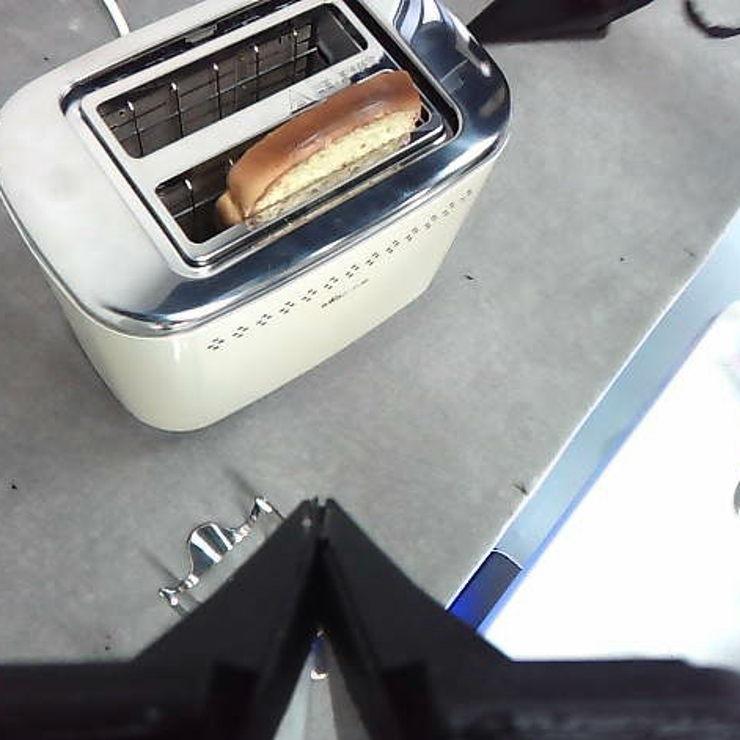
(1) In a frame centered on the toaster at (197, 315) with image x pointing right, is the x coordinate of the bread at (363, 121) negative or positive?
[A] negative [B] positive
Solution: [B] positive
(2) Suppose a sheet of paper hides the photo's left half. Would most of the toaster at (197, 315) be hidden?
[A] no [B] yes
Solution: [B] yes
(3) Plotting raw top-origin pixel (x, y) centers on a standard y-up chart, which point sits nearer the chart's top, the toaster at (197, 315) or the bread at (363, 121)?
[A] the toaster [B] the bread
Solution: [A] the toaster
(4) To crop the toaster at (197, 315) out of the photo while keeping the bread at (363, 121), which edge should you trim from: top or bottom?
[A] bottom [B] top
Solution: [A] bottom
